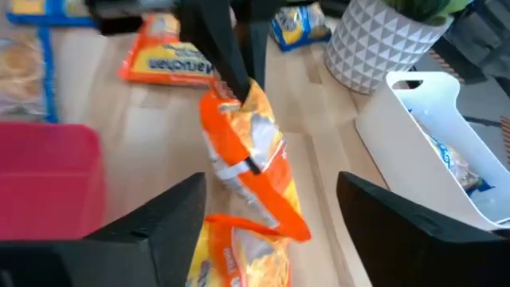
- From the camera's perspective, should a hand pushing the orange packet at <165, 60> sideways toward the gripper start on its right or left side?
(A) left
(B) right
- A
- Which side of the pink bin at <52, 174> do I nudge, right or left, so it ends up closer to the middle of the image?
(A) right
(B) left
- B
- Suppose the gripper grabbed at its current spot and missed the orange packet at <165, 60>; from the camera's view, was the miss to the right or left of the orange packet at <165, 60>?
(A) right
(B) left
- A
